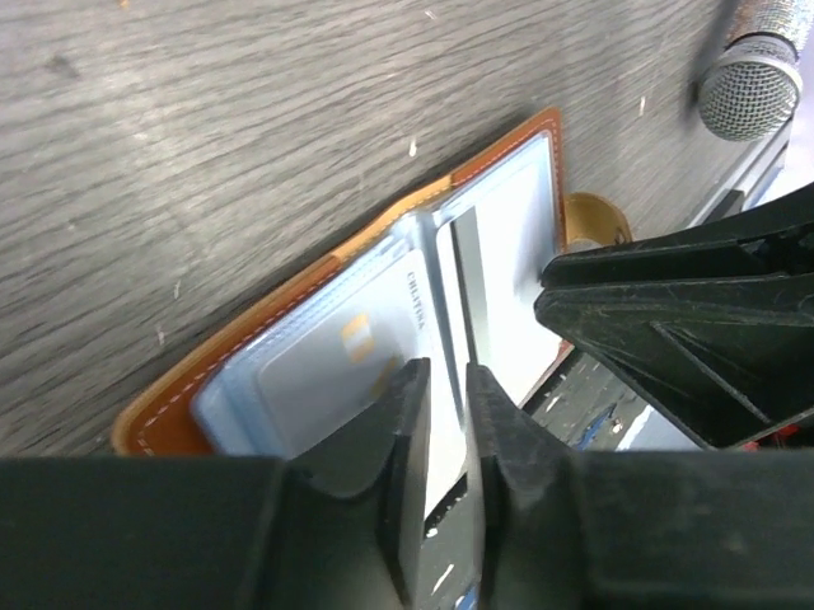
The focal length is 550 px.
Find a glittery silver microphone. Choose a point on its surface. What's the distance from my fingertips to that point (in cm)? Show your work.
Where the fingertips would meet: pixel (443, 374), depth ≈ 14.9 cm
Glittery silver microphone: pixel (749, 85), depth ≈ 28.3 cm
Forward = object depth - fingertip depth = 28.3 - 14.9 = 13.4 cm
Right of the fingertips ≈ 15.6 cm
Down from the fingertips ≈ -13.3 cm
Straight-line distance = sqrt(forward^2 + right^2 + down^2) = sqrt(13.4^2 + 15.6^2 + (-13.3)^2) = 24.5 cm
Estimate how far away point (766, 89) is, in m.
0.28
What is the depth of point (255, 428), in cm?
11.8
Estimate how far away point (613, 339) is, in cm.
18.0
